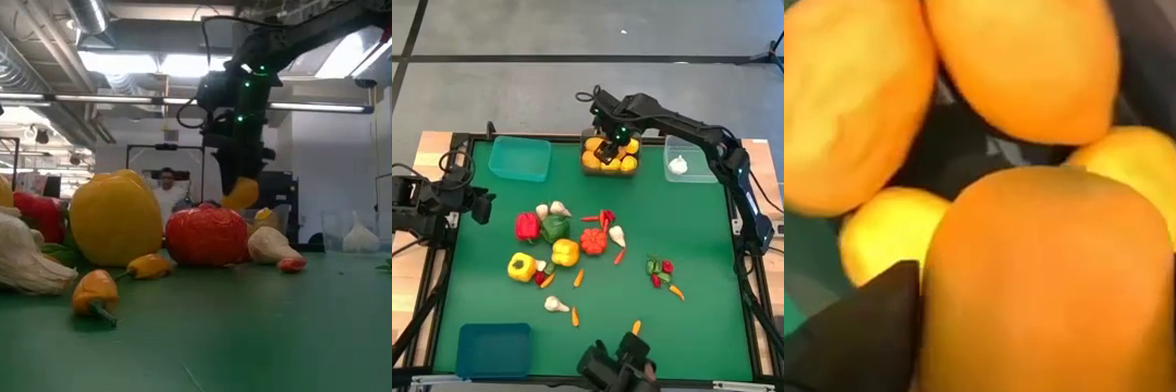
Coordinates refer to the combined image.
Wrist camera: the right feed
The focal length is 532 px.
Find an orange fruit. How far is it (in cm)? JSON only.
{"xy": [1046, 322], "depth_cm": 8.2}
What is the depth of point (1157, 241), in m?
0.092
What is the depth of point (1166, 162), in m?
0.181
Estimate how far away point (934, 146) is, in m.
0.206
